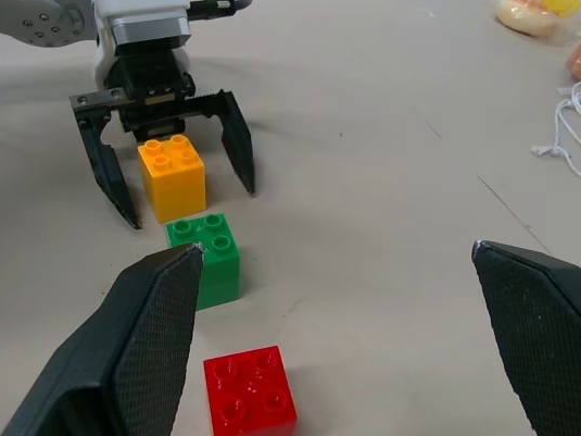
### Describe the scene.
Three toy building blocks, one orange-yellow, one green and one red, sit in a rough line on a pale grey surface. Another robot gripper with black fingers is positioned over the orange-yellow block. Black gripper fingers show at the lower left and right, and a white cord lies near the right edge.

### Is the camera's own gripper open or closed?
It's open.

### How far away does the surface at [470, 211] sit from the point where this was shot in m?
0.311 m.

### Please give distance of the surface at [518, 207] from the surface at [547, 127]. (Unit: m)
0.142 m.

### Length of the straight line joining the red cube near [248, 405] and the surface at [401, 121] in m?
0.295 m.

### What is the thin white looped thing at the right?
It looks like a piece of white cord or string.

